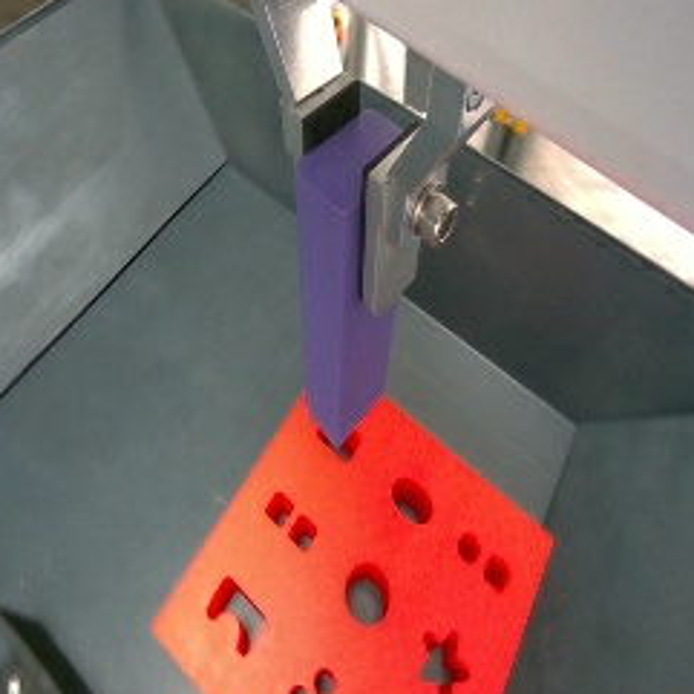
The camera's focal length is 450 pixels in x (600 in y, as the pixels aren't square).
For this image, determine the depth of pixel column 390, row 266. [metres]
About 0.139m

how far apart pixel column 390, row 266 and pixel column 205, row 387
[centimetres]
About 37.2cm

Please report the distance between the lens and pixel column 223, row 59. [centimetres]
About 52.1cm

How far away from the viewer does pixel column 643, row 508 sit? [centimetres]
About 37.8cm

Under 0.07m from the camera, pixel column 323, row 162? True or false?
False

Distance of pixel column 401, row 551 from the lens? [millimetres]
About 366mm

